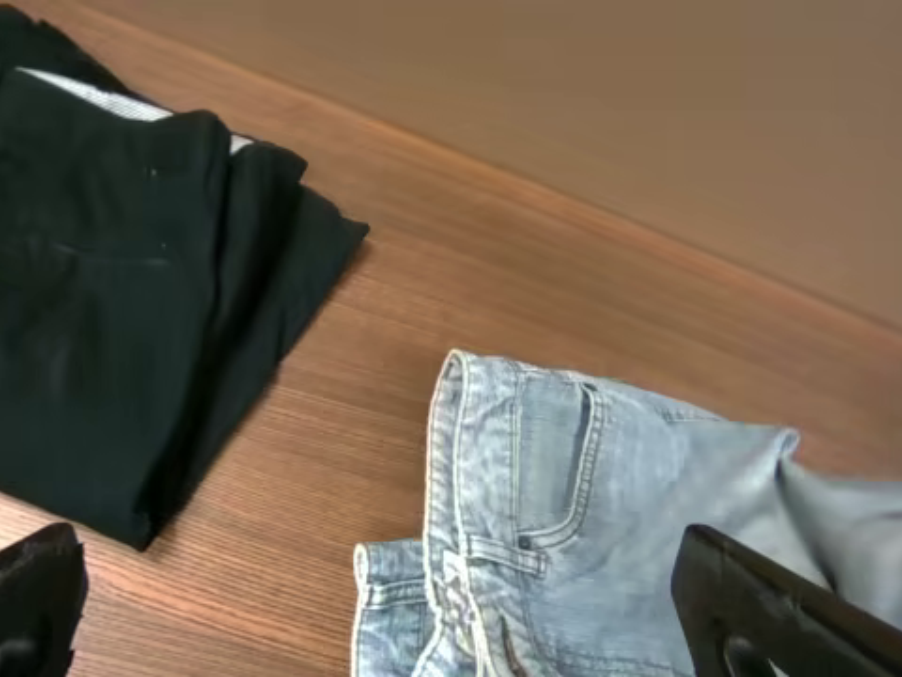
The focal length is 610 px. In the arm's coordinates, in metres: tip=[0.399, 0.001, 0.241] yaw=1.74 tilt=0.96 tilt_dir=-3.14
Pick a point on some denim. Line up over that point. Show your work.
Denim: at (581, 463)
Going straight down, the gripper lands at: (263, 626)
Gap right in the picture ≈ 0.176 m
Gap up in the picture ≈ 0.092 m
Picture right, in the arm's axes = (cos(yaw), sin(yaw)) = (cos(1.74), sin(1.74)) = (-0.168, 0.986)
Picture up, in the arm's axes = (-sin(yaw), cos(yaw)) = (-0.986, -0.168)
Move = gap right * picture right + gap up * picture up = 0.176 * (-0.168, 0.986) + 0.092 * (-0.986, -0.168) = (-0.120, 0.158) m
Target = tip + move = (0.399, 0.001) + (-0.120, 0.158) = (0.279, 0.159) m
Distance to move = sqrt((-0.120)^2 + 0.158^2) = 0.198 m
Lined up already (within 0.02 m)? 0.198 >= 0.02, so no
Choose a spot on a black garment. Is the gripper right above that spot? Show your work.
Black garment: at (42, 331)
Going straight down, the gripper lands at: (263, 626)
Gap right in the picture ≈ -0.128 m
Gap up in the picture ≈ 0.130 m
Picture right, in the arm's axes = (cos(yaw), sin(yaw)) = (cos(1.74), sin(1.74)) = (-0.168, 0.986)
Picture up, in the arm's axes = (-sin(yaw), cos(yaw)) = (-0.986, -0.168)
Move = gap right * picture right + gap up * picture up = -0.128 * (-0.168, 0.986) + 0.130 * (-0.986, -0.168) = (-0.107, -0.148) m
Target = tip + move = (0.399, 0.001) + (-0.107, -0.148) = (0.292, -0.147) m
Distance to move = sqrt((-0.107)^2 + (-0.148)^2) = 0.183 m
Lined up (within 0.02 m)? 0.183 >= 0.02, so no
